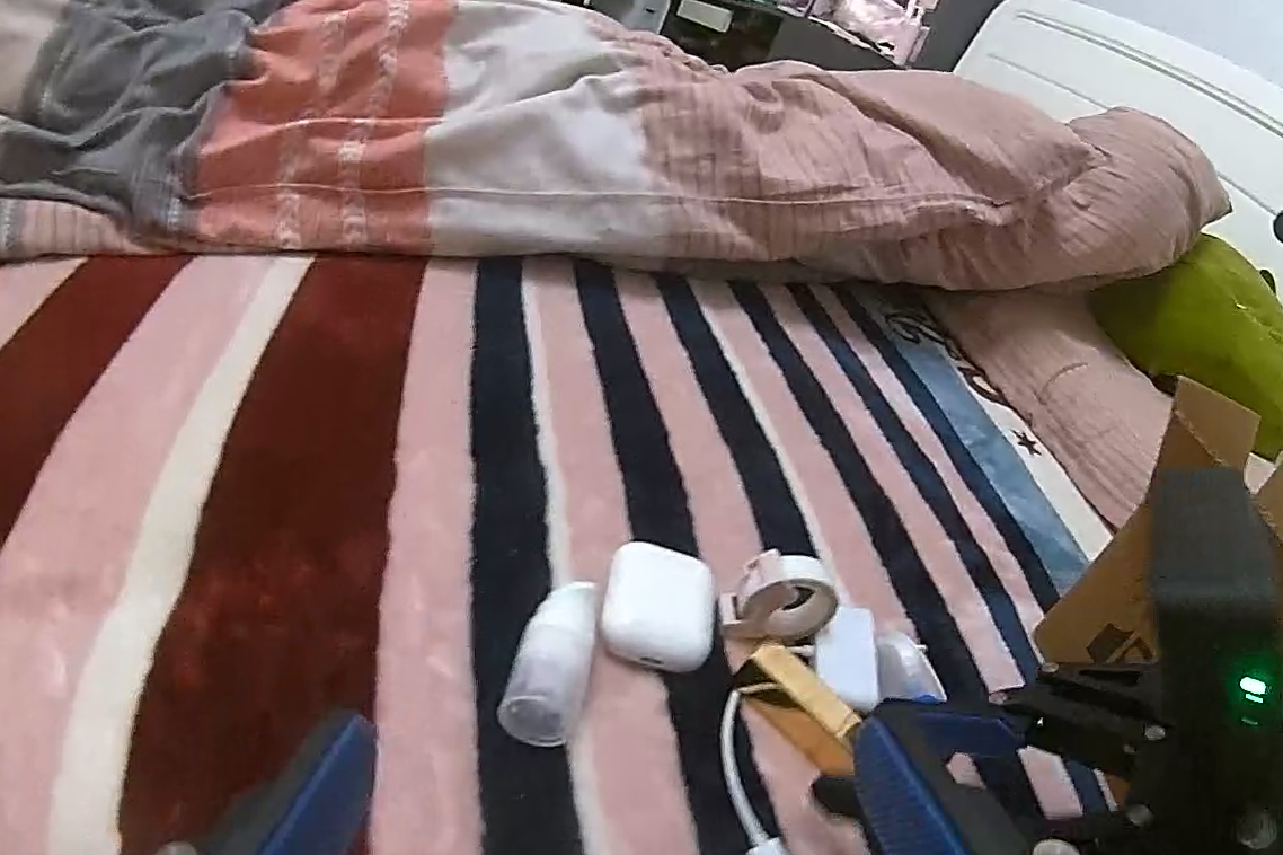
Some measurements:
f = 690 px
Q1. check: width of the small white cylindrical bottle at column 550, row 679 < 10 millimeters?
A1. no

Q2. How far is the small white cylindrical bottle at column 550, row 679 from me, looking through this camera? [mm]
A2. I'd estimate 216 millimeters.

